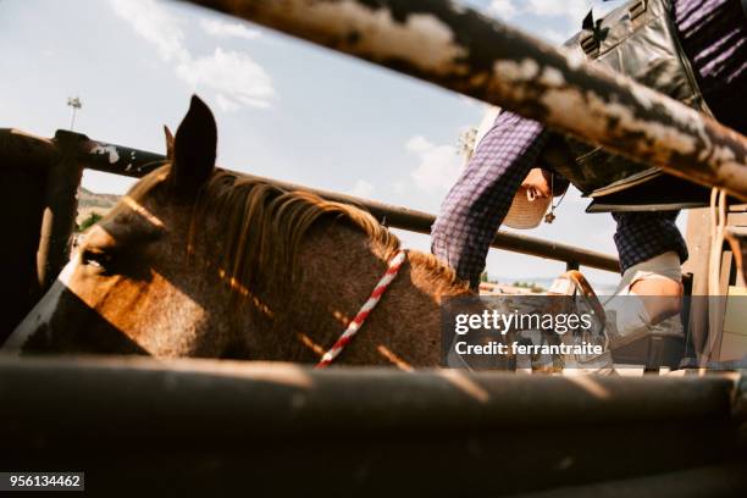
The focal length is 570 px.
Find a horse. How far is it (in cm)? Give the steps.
Position in the image: (236, 271)
Opposite edges: (71, 264), (466, 286)
Size in the image = sqrt((466 - 71)^2 + (286 - 264)^2) = 396 px
Physical size: about 91.8 cm
Distance = focal length * physical size / size in the image = 570 * 91.8 / 396 = 132.1 cm
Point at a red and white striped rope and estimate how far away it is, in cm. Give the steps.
Position in the image: (365, 309)
Opposite edges: (322, 368), (405, 252)
Size in the image = sqrt((405 - 322)^2 + (368 - 252)^2) = 143 px
Physical size: about 34.2 cm
Distance = focal length * physical size / size in the image = 570 * 34.2 / 143 = 136.3 cm
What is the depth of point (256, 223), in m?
1.333
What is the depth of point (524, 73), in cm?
65.3
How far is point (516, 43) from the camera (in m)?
0.652
